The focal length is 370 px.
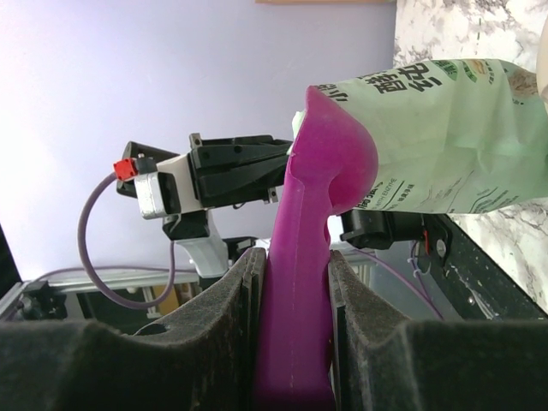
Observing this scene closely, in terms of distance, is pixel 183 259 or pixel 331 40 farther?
pixel 183 259

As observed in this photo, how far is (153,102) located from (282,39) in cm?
30.5

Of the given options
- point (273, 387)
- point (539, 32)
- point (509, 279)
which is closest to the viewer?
point (273, 387)

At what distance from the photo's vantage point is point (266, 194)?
435 millimetres

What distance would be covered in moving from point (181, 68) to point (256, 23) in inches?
7.17

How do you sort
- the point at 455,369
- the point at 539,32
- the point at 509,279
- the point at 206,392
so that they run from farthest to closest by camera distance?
the point at 509,279
the point at 539,32
the point at 206,392
the point at 455,369

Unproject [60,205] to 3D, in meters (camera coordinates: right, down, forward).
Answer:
(-0.496, 0.001, 0.916)

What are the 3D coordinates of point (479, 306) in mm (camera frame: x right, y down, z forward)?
(285, 141, 486)

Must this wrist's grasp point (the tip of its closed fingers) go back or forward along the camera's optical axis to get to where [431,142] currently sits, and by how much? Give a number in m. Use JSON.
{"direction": "forward", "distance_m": 0.119}

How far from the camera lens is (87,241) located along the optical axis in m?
0.95

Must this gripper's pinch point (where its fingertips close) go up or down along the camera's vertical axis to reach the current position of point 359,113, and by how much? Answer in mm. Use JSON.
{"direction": "up", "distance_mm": 83}

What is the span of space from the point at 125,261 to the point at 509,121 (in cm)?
92.4

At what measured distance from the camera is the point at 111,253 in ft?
3.18

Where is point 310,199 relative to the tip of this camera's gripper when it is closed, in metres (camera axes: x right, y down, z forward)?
(0.005, -0.022, 0.006)

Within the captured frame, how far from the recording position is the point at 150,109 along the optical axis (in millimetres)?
831

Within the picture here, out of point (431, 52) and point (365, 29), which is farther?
point (365, 29)

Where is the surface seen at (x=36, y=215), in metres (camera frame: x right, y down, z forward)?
(-0.554, 0.023, 0.924)

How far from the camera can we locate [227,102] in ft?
2.72

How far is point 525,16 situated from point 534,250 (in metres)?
0.25

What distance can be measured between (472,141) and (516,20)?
0.673 ft

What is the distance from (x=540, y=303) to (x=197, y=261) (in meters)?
0.50

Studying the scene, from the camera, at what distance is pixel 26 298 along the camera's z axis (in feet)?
2.95

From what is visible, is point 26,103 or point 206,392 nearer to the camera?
point 206,392

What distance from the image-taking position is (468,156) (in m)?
0.28

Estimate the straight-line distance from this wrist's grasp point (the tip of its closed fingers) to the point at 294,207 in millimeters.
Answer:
19

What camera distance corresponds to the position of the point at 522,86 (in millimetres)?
275

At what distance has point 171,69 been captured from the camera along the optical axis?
800 millimetres
